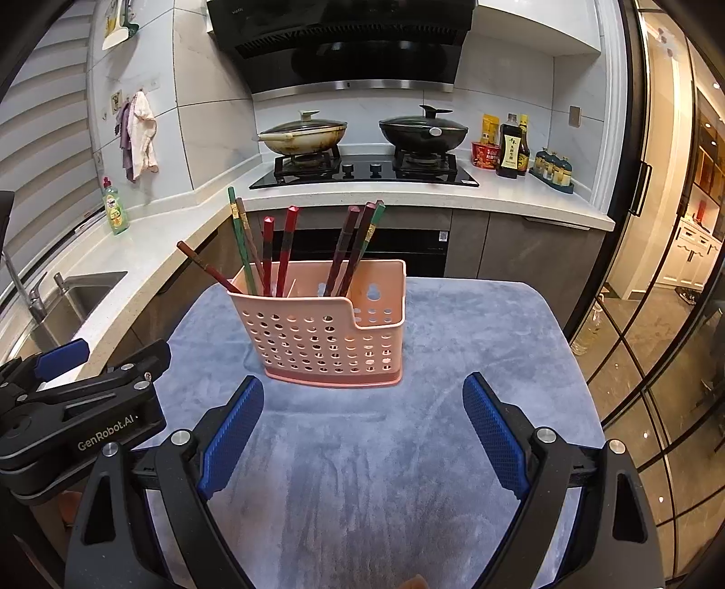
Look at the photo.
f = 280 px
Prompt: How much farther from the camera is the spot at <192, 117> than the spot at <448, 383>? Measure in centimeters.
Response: 29.8 centimeters.

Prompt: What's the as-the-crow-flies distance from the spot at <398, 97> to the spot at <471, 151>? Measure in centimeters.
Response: 42.5 centimeters.

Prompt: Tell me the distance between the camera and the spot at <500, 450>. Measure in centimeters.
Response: 8.1 centimeters.

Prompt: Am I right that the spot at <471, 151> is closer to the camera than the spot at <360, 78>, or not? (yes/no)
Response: No.

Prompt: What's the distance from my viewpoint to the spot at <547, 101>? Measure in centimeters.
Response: 87.5 centimeters.

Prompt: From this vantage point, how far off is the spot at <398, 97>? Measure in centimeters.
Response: 99.6 centimeters.

